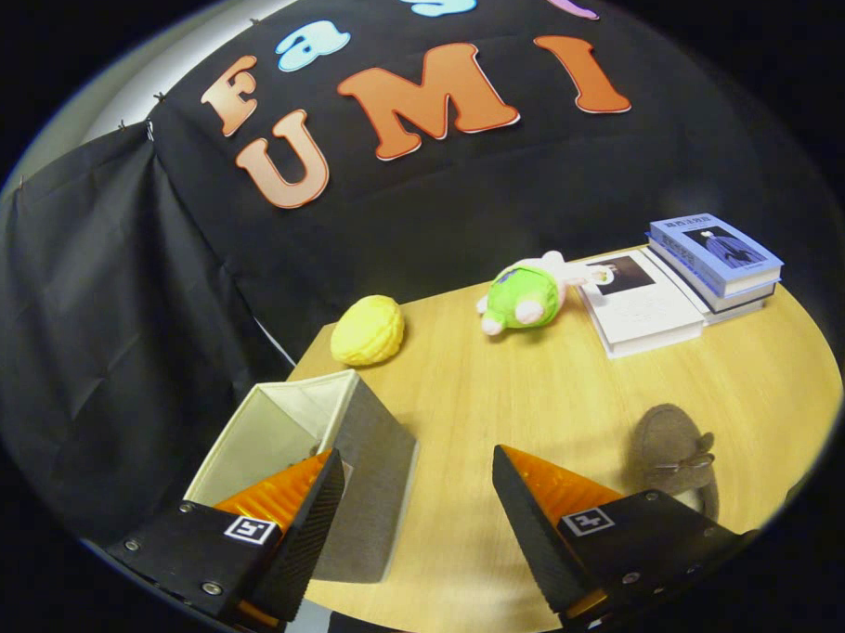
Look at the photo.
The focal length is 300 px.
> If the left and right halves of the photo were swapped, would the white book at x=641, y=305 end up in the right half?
No
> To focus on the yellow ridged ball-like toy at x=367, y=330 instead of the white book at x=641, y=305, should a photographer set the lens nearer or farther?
Farther
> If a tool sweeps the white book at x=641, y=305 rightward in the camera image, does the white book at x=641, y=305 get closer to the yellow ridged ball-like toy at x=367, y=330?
No
